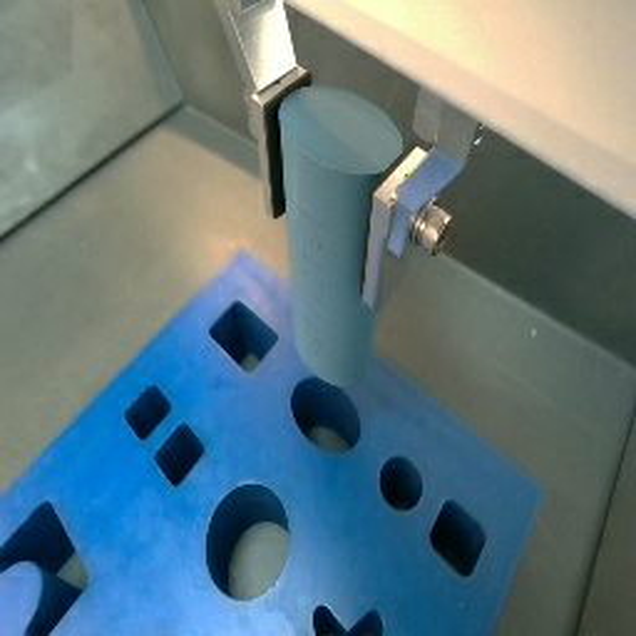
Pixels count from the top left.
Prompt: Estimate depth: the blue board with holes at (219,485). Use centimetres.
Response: Around 21.1 cm

